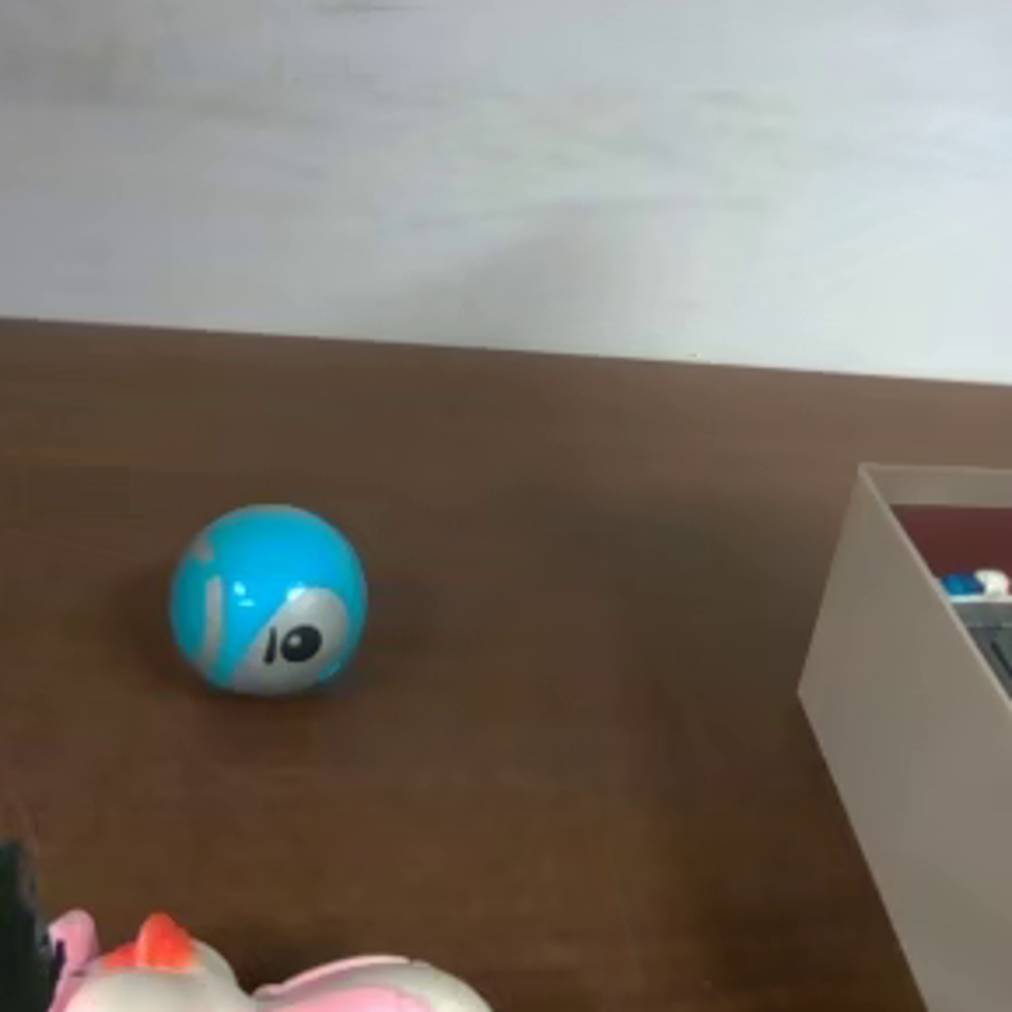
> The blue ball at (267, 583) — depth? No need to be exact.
33 cm
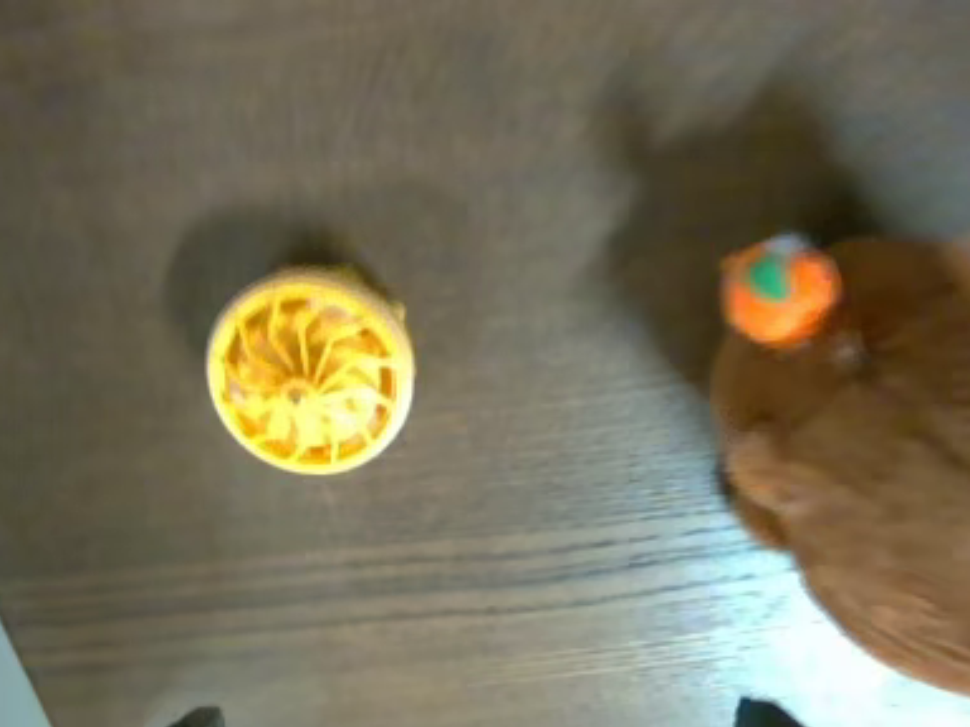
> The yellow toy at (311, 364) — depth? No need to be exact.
20 cm
